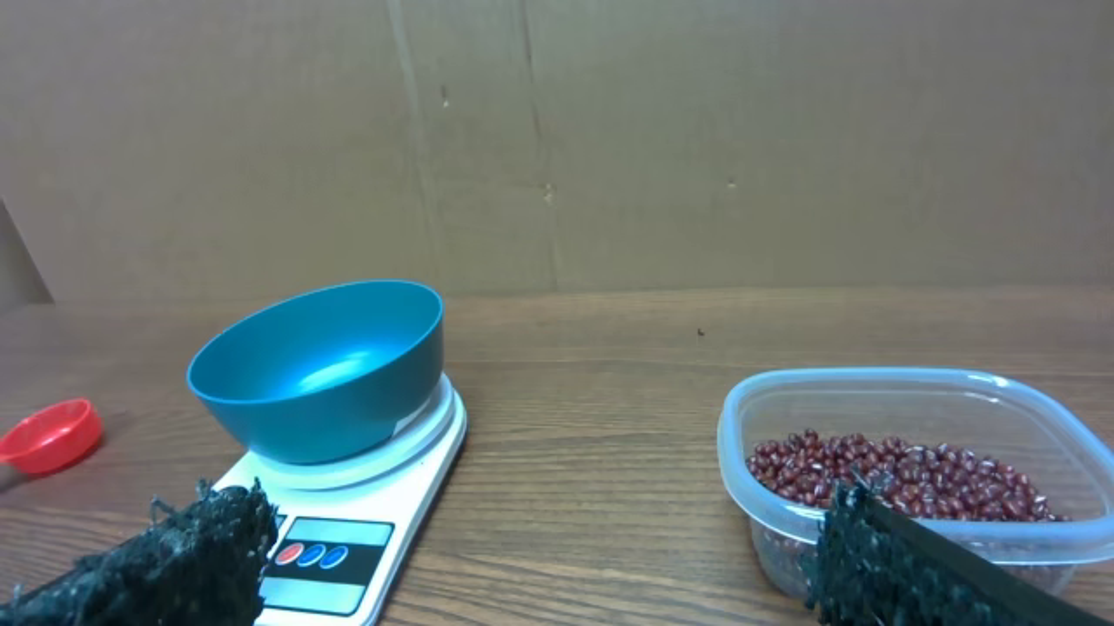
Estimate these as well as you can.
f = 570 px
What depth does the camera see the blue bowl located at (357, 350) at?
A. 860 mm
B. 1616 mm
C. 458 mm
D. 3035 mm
C
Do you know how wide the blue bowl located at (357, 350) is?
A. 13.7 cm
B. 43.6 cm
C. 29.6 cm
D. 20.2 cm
A
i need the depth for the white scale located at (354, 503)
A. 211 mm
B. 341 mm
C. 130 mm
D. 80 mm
B
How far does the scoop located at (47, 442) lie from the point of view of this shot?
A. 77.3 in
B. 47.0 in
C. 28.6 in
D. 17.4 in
D
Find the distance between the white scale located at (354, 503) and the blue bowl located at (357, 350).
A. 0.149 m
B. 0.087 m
A
